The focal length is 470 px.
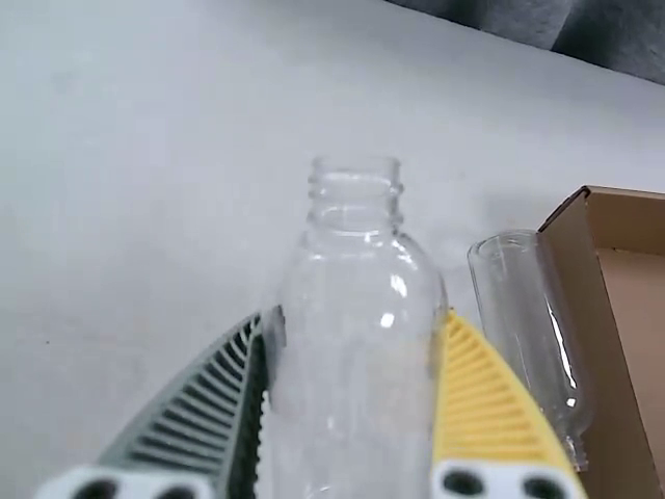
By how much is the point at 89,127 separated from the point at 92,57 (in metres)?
0.061

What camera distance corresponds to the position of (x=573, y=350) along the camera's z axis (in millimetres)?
232

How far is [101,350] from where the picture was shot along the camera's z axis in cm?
21.3

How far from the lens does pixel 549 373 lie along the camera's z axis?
232 mm

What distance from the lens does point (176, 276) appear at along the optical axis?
236 millimetres

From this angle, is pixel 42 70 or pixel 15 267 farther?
pixel 42 70

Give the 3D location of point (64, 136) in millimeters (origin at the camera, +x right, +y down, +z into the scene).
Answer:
(-154, -65, 269)

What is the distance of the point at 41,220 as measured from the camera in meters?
0.241

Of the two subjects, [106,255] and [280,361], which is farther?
[106,255]

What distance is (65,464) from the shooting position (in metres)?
0.188

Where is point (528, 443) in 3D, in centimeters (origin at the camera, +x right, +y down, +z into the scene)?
(3.6, 3.5, 8.6)

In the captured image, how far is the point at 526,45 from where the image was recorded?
14.01 inches

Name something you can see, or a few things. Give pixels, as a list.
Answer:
- clear bottle (353,239)

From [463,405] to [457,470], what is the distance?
0.021 meters

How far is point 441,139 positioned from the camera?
1.007ft

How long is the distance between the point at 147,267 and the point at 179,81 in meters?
0.135

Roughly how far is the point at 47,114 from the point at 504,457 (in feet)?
0.981

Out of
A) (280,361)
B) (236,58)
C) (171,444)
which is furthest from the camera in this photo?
(236,58)
